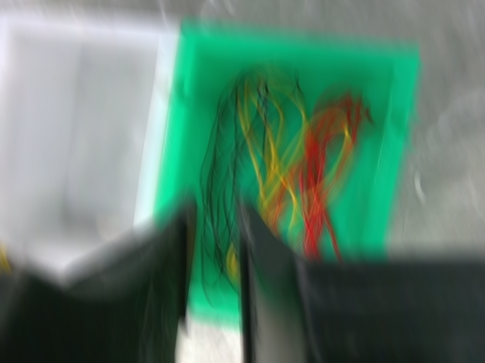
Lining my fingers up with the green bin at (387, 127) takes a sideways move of 8.1 centimetres right.
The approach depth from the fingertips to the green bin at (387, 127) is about 4.8 centimetres.
